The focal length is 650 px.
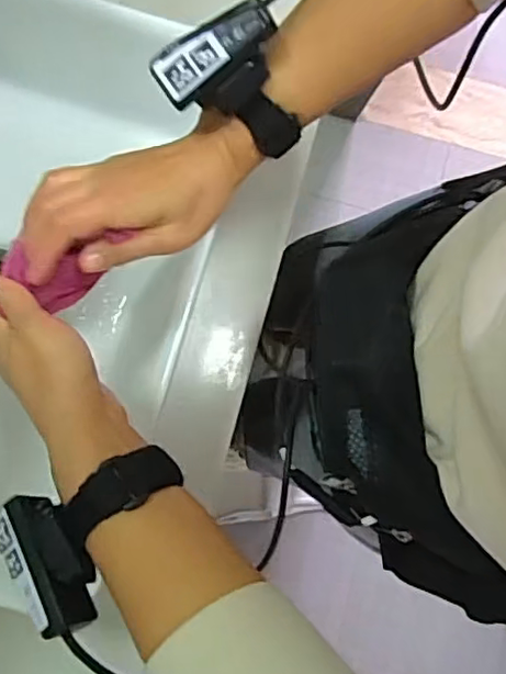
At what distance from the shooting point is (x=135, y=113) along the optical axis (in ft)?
1.97

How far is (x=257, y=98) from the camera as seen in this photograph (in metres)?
0.37

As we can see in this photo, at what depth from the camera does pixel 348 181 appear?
56.56 inches

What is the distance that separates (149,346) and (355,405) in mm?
168

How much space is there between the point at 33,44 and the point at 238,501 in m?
0.96

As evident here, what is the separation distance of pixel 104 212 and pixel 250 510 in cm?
102.2

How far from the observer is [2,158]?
1.976 ft

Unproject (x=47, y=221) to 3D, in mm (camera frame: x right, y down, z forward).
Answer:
(-121, -68, 365)

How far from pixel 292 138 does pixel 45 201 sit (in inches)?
6.08

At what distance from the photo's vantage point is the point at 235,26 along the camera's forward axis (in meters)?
0.34

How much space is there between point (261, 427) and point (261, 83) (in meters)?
0.54

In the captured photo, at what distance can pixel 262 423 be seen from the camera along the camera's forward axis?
2.755 feet

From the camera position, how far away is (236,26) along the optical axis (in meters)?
0.34

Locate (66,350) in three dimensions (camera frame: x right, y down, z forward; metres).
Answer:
(-0.104, 0.007, 0.347)

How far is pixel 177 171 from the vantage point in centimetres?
38.3

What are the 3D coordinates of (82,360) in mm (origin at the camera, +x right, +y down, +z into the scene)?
(-95, 12, 349)

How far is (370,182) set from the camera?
4.724ft
